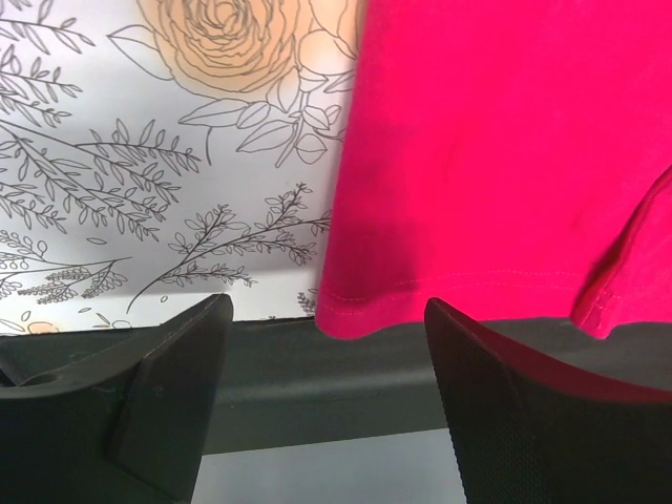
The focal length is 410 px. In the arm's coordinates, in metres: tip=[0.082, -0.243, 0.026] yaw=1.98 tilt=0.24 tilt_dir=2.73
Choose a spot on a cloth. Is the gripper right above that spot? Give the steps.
Cloth: at (505, 186)
Where the gripper would land: (321, 293)
Error right in the image ≈ 0.064 m
Error up in the image ≈ 0.038 m
Image right, in the arm's axes = (cos(yaw), sin(yaw)) = (cos(1.98), sin(1.98)) = (-0.398, 0.917)
Image up, in the arm's axes = (-sin(yaw), cos(yaw)) = (-0.917, -0.398)
Move = error right · image right + error up · image up = 0.064 · (-0.398, 0.917) + 0.038 · (-0.917, -0.398) = (-0.060, 0.044) m
Goal = tip + move = (0.082, -0.243) + (-0.060, 0.044) = (0.022, -0.199) m
Length of the move = √((-0.060)² + 0.044²) = 0.074 m
Lined up (within 0.02 m)? 0.074 ≥ 0.02, so no
